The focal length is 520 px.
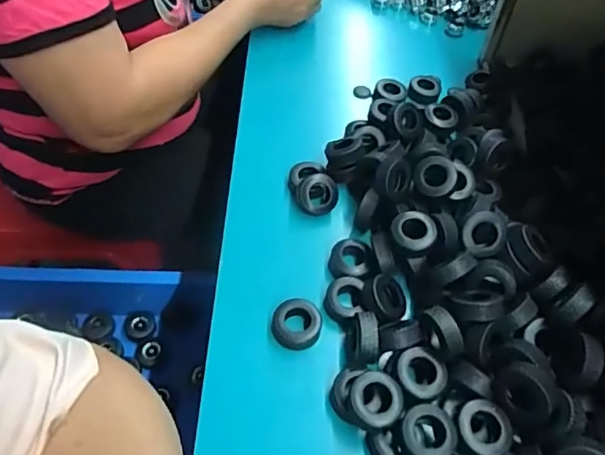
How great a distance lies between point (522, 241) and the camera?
41.1 cm

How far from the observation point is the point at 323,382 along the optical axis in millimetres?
403

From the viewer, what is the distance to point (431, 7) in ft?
2.312

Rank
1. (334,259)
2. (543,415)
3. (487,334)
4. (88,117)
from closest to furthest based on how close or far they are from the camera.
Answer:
(543,415)
(487,334)
(334,259)
(88,117)

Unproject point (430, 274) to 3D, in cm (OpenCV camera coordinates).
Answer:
(10.0, 3.6, 40.7)

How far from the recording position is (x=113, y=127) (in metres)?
0.513

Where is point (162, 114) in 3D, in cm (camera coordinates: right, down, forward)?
(-14.4, -11.6, 53.3)

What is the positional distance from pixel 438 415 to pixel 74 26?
423 mm

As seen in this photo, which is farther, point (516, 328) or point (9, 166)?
point (9, 166)

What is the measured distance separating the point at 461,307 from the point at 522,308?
0.049 metres

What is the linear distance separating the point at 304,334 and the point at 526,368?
0.156m

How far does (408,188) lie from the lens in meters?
0.455

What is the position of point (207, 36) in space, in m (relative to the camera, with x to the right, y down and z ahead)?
(-0.101, -0.206, 0.550)

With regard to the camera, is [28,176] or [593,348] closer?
[593,348]

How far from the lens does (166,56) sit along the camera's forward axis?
532 mm

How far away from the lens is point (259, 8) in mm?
577

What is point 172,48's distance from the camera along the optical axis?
539mm

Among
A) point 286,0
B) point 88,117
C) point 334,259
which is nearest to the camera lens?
point 334,259

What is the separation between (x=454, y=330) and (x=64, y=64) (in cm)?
39.3

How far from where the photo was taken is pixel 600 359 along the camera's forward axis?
34.8 centimetres

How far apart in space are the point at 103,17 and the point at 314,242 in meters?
0.284

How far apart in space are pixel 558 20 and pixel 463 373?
0.498m

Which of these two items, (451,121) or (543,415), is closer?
(543,415)
